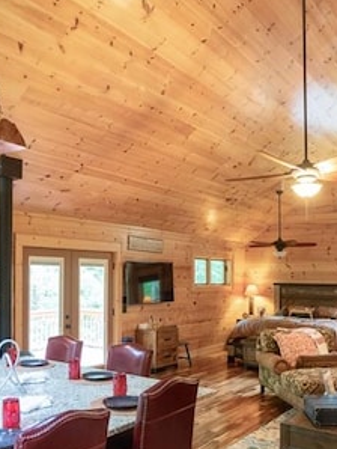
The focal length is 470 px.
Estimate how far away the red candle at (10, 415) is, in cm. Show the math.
Opposite edges: (11, 396), (11, 430)
Real span ≈ 14.7 cm
Span in the image = 430 - 396 = 34 px
Distance from the camera = focal length × real span / span in the image = 470 × 14.7 / 34 = 203.2 cm
